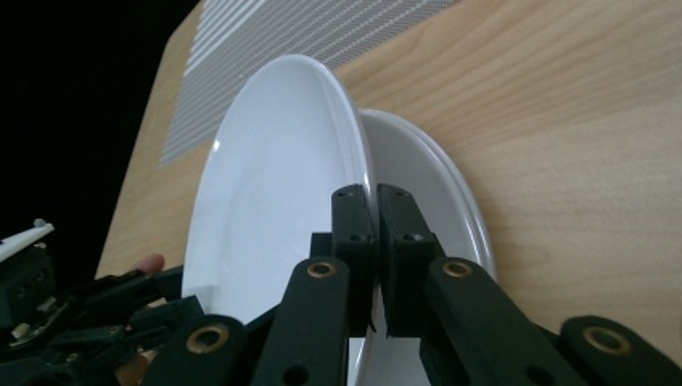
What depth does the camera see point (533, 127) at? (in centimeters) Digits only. 13.9
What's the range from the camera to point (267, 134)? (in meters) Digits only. 0.211
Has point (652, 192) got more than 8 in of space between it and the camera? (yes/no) No
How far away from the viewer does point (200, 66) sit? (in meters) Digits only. 0.487
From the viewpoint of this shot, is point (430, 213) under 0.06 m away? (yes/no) No
